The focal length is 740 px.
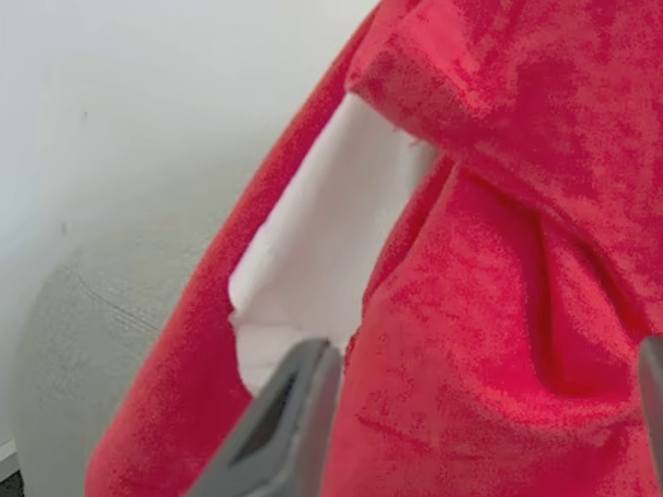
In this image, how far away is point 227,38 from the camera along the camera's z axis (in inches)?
29.03

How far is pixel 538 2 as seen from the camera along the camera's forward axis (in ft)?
0.433

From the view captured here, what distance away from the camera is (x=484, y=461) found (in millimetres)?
137

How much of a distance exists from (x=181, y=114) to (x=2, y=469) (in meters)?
0.350

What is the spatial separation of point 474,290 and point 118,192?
593mm

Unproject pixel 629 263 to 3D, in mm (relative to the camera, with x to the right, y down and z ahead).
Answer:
(57, 3, 135)

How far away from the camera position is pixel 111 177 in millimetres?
678

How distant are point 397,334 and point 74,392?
405 millimetres

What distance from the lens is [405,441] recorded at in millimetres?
141

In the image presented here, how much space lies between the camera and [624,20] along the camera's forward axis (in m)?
0.131

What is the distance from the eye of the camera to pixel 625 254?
13.5 centimetres

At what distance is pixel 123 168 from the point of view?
2.251ft

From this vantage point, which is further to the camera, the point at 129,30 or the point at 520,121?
the point at 129,30

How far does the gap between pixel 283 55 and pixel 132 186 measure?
0.223 metres

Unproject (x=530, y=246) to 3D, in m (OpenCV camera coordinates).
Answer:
(0.039, -0.001, 0.141)

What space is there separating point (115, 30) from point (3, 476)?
0.393 metres

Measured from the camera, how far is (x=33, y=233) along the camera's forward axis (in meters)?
0.633

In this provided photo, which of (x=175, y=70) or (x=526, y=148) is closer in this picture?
(x=526, y=148)

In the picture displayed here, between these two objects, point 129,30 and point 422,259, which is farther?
point 129,30

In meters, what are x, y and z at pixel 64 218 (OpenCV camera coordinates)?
(-0.212, -0.023, 0.653)

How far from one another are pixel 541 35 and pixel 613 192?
3.2 cm
